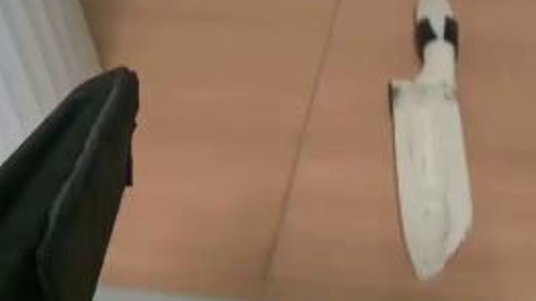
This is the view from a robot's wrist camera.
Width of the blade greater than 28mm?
Yes.
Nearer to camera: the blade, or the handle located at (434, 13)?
blade
